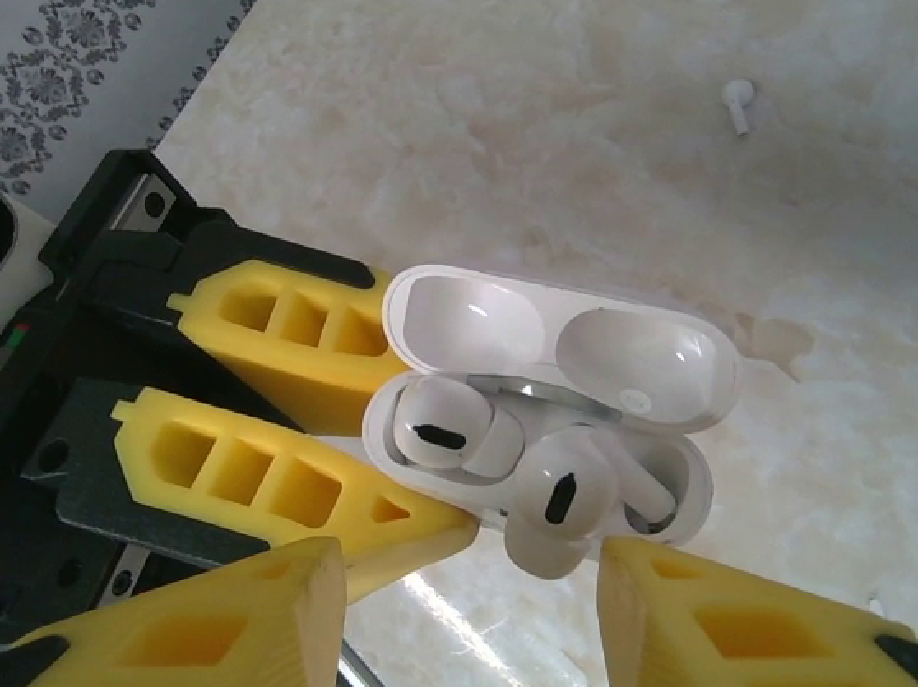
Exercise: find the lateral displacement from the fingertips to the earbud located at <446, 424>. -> The left/right displacement of the earbud located at <446, 424> relative to the tool tip is 0.4 cm left.
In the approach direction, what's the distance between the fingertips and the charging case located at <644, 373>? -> Ignoring sideways offset, the charging case located at <644, 373> is ahead of the fingertips along the gripper's axis by 2.8 cm.
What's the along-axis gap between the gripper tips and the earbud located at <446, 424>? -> The fingertips would come level with the earbud located at <446, 424> after a forward move of 2.5 cm.
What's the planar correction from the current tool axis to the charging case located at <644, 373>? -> The end effector points straight at the charging case located at <644, 373> after shifting 3.0 cm right and 1.6 cm up.
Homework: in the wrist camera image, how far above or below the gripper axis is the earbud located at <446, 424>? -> In end-effector coordinates, the vertical delta from the gripper's pointing axis to the earbud located at <446, 424> is 0.8 cm up.
